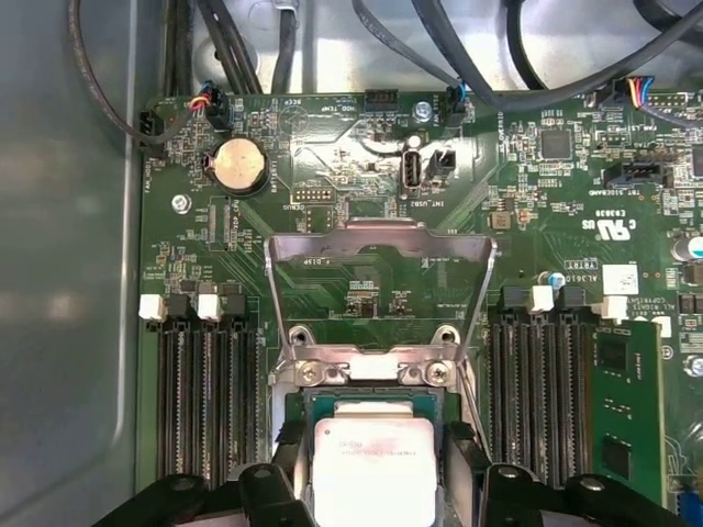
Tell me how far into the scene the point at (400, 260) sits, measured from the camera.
The camera is separated from the point at (400, 260) by 16.7 cm.
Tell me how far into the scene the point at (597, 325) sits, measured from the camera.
The camera is separated from the point at (597, 325) by 15.1 cm.
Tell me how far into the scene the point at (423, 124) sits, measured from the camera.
The camera is separated from the point at (423, 124) by 17.0 cm.
